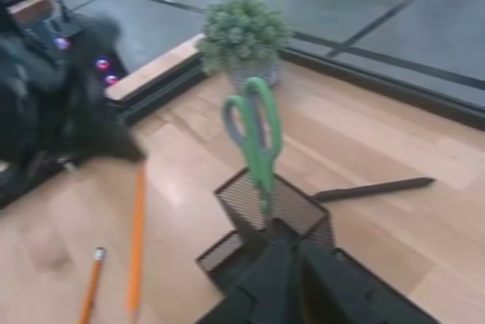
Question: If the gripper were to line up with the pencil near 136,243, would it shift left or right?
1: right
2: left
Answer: 2

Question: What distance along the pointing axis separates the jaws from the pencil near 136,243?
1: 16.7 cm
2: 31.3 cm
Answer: 2

